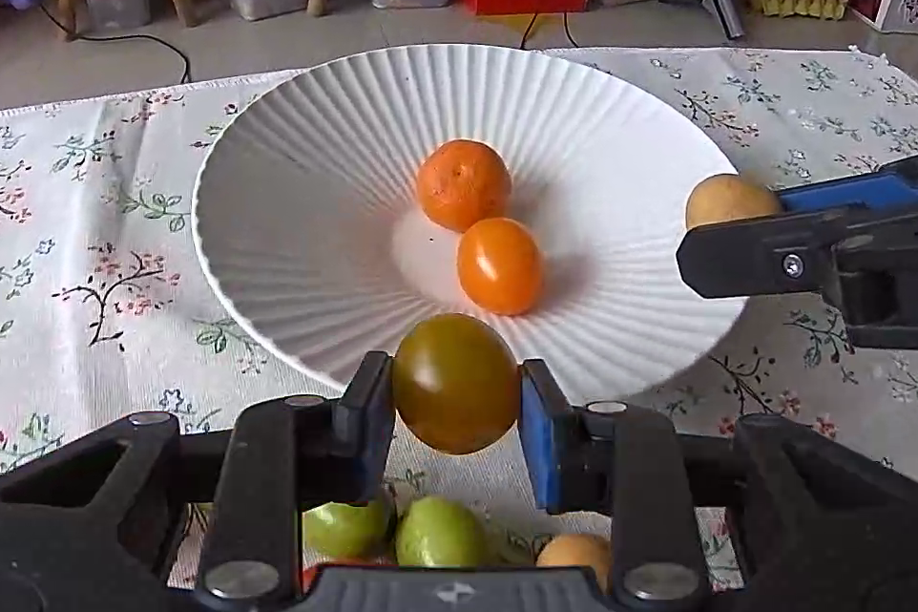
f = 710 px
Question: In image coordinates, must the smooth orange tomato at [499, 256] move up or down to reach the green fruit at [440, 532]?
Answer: Down

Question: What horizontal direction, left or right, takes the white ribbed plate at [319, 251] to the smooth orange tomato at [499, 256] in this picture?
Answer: Right

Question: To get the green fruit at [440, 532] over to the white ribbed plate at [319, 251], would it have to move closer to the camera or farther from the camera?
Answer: Farther

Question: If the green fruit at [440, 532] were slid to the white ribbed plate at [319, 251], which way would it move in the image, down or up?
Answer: Up

